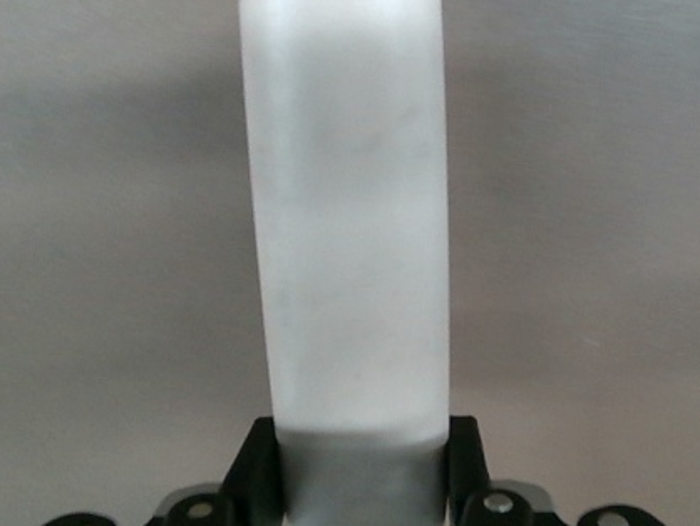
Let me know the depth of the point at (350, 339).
13.1 centimeters
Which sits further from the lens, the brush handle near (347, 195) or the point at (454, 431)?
the point at (454, 431)
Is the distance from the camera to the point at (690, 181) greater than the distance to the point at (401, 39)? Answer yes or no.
yes
